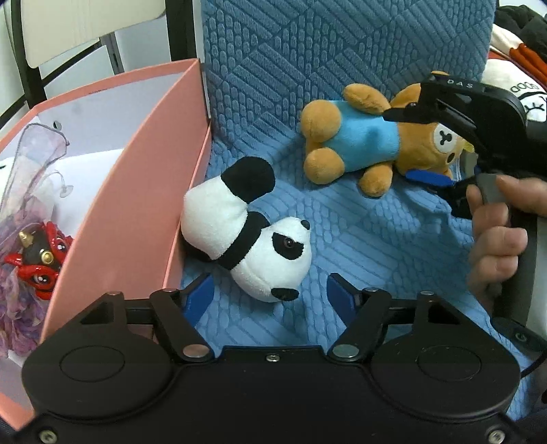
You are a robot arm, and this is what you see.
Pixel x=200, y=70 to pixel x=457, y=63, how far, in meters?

That's roughly 0.300m.

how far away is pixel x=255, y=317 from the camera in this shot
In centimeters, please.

Roughly 19.5cm.

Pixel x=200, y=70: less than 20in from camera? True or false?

True

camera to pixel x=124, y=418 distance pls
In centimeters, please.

It's about 3.6cm away.

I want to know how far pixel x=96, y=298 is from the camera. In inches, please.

3.7in from the camera.

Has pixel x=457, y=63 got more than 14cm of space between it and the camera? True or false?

True

